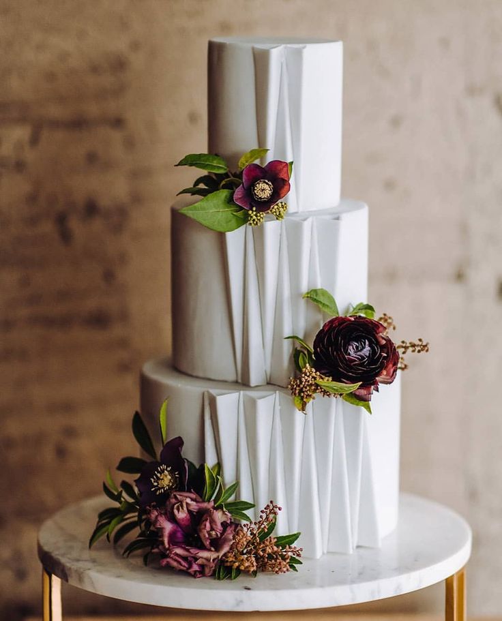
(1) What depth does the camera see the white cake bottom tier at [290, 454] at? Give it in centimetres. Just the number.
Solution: 102.6
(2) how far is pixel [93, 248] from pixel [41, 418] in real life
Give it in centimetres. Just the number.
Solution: 18.0
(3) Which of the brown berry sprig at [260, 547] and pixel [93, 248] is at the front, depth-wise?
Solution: brown berry sprig at [260, 547]
